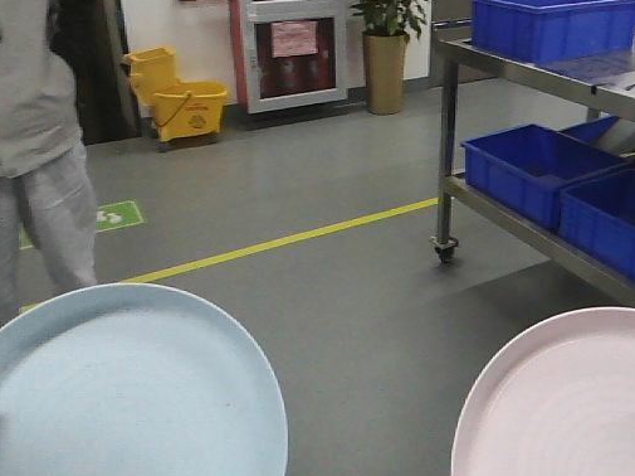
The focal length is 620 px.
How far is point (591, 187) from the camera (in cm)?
188.4
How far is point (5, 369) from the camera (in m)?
0.35
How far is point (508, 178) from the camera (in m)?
2.02
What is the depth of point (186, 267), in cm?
250.9
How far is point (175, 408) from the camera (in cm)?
35.8
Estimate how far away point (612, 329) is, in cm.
36.7
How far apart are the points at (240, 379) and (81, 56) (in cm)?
146.3
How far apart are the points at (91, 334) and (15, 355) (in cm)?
3.9
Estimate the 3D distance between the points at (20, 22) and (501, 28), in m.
1.31
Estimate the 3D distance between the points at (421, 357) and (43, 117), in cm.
125.7
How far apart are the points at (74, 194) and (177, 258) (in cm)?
97.5
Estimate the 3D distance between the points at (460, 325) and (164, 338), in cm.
180.7
